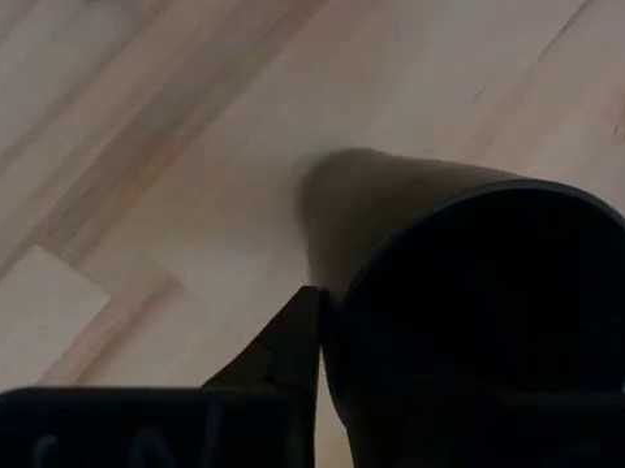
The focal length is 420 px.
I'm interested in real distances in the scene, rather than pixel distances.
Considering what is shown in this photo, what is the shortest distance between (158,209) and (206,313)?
0.058m

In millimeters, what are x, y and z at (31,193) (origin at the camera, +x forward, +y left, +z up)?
(178, 123, 18)

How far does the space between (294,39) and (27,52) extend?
0.388ft

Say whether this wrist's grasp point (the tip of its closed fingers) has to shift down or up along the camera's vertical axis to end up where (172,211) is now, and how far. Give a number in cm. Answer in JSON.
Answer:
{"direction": "up", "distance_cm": 3.1}

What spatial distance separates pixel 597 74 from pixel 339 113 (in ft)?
0.593

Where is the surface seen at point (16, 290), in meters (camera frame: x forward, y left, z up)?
(0.181, 0.133, -0.025)

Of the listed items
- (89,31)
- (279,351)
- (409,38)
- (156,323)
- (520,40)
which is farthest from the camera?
(520,40)

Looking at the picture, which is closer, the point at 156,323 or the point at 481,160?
the point at 156,323

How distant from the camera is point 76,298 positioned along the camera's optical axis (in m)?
0.190

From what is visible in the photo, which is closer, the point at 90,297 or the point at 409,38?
the point at 90,297

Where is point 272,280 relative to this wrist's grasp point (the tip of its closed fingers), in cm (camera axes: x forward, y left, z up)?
(11.3, 2.6, -0.4)

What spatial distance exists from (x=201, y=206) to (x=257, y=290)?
53mm

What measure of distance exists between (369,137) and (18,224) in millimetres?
174

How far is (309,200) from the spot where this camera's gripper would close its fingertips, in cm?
11.9

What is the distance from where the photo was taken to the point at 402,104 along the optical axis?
0.765 feet

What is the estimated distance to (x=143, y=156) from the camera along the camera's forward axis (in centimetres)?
19.1

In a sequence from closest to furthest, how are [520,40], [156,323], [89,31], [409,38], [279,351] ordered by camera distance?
[279,351] → [89,31] → [156,323] → [409,38] → [520,40]

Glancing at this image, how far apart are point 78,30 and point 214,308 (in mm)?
141

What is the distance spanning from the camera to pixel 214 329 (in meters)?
0.216

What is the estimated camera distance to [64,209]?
18.3 centimetres

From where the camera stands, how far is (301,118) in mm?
215

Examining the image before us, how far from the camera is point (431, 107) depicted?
240 millimetres

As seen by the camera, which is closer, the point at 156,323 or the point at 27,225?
the point at 27,225

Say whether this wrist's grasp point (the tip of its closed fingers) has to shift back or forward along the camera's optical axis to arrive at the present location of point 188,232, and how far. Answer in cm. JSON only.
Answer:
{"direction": "forward", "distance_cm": 9.4}

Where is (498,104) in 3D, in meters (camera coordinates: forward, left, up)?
(0.255, -0.109, 0.077)

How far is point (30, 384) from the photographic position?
189 millimetres

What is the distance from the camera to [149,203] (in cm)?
19.5
